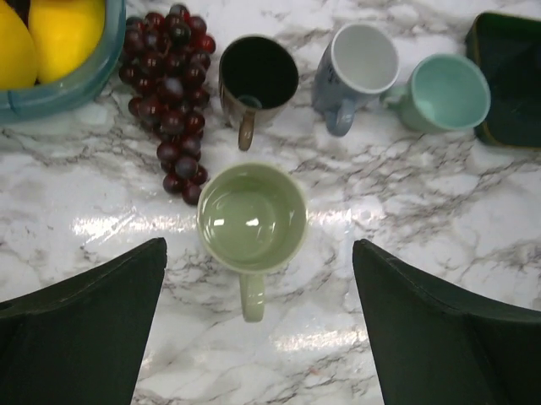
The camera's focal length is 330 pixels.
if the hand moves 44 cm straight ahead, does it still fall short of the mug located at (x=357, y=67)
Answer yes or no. no
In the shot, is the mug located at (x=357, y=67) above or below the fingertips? above
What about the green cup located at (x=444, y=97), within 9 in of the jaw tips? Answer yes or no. no
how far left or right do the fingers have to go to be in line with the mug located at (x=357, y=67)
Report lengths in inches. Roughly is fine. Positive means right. +4
